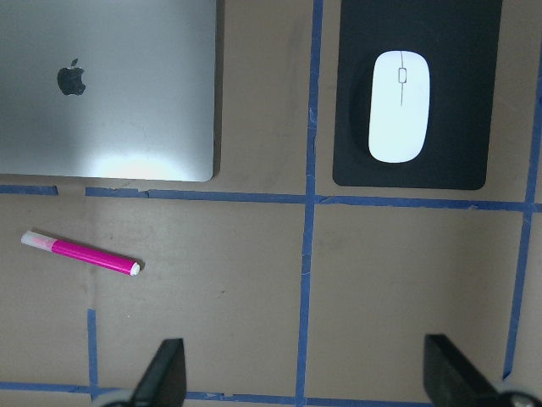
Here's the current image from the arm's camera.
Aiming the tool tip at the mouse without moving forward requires 117 mm right and 153 mm up.
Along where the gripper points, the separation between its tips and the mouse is 249 mm.
